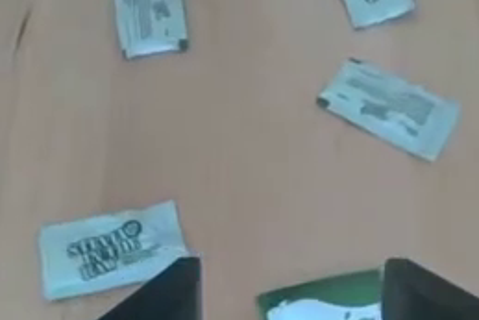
Please estimate the real-world length of the white packet @ <108, 252>, taking its longest visible dimension. [mm] A rough figure will do. Use a full sentence. Answer: Along its longest axis, the white packet @ <108, 252> measures 62 mm.
From this photo, how wide is the white packet @ <108, 252>? [mm] A rough figure will do. Use a full sentence. Answer: The real-world width of the white packet @ <108, 252> is close to 33 mm.
depth from camera for the white packet @ <108, 252>
[mm] A rough figure will do. Use a full sentence. Answer: The camera sees the white packet @ <108, 252> at a depth of 262 mm.
